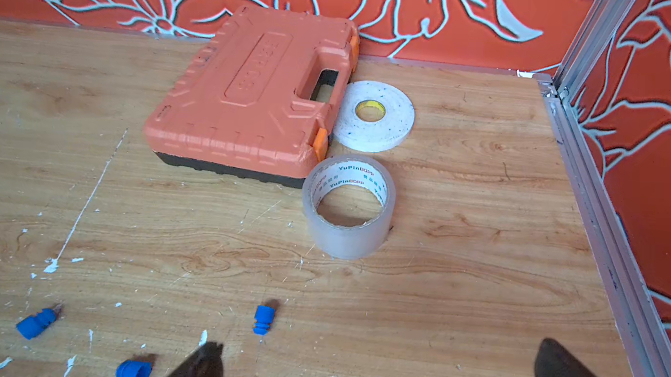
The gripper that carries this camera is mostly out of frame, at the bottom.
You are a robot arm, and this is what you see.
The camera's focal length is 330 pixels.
**Where is the orange plastic case at <239, 120> left-right relative to the gripper fingers, and how far?
(A) right by 16.2 centimetres
(B) left by 16.2 centimetres**
(B)

**Robot, how far up or down in your own frame do you need to shift to line up with the blue stopper at <134, 372>?
(A) up by 15.9 centimetres
(B) down by 15.9 centimetres**
(B)

**The blue stopper at <134, 372> is to the right of the end effector, true?
(A) Yes
(B) No**
(B)

**Forward distance along the tool axis, fingertips to the blue stopper at <134, 372>?
(A) 5.0 centimetres
(B) 1.2 centimetres
(C) 2.5 centimetres
(D) 10.0 centimetres**
(D)

